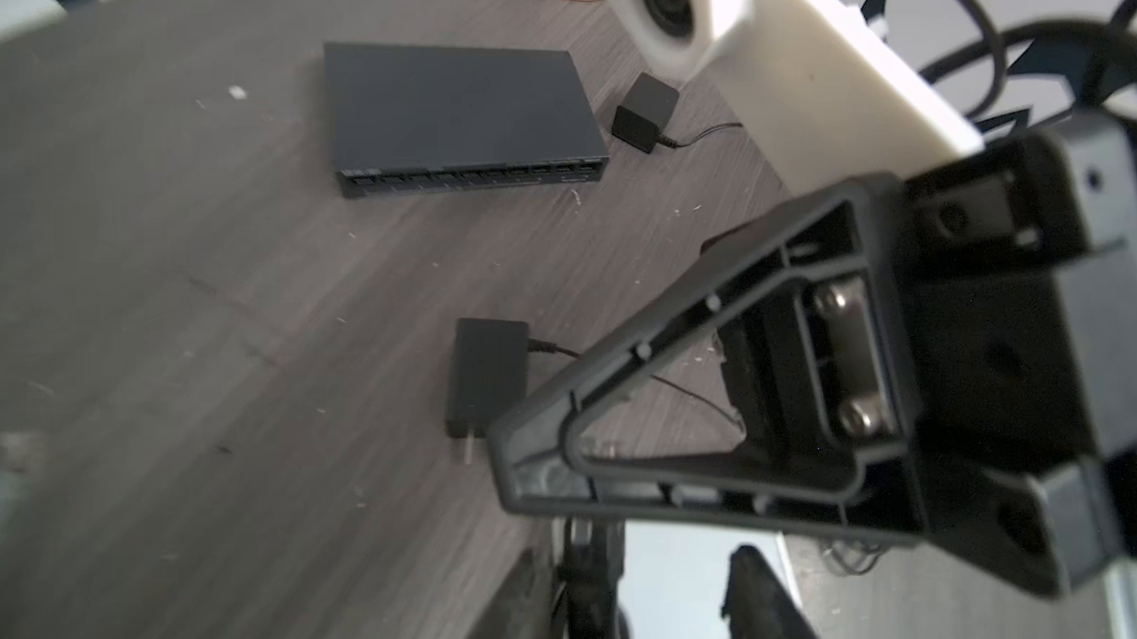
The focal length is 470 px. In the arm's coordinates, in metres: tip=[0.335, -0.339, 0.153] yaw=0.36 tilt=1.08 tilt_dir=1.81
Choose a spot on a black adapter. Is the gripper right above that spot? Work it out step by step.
Black adapter: pixel (645, 110)
Where the gripper would land: (631, 580)
Offset right in the image ≈ 0.035 m
Offset up in the image ≈ 0.295 m
Image right, in the arm's axes = (cos(yaw), sin(yaw)) = (cos(0.36), sin(0.36)) = (0.936, 0.352)
Image up, in the arm's axes = (-sin(yaw), cos(yaw)) = (-0.352, 0.936)
Move = offset right × image right + offset up × image up = 0.035 × (0.936, 0.352) + 0.295 × (-0.352, 0.936) = (-0.071, 0.288) m
Goal = tip + move = (0.335, -0.339) + (-0.071, 0.288) = (0.264, -0.051) m
Distance to move = √((-0.071)² + 0.288²) = 0.297 m
Lined up (within 0.02 m)? 0.297 ≥ 0.02, so no
